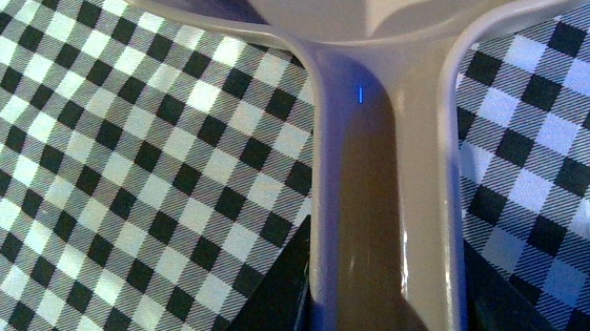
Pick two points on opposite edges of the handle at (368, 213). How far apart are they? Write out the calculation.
Actual span ≈ 2.6 cm
Edge pixels: (313, 214), (457, 213)
Span in pixels = √((457 - 313)² + (214 - 213)²) = 144 px
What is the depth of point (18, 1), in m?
0.193
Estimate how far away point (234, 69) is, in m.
0.160
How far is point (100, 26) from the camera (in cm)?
18.0
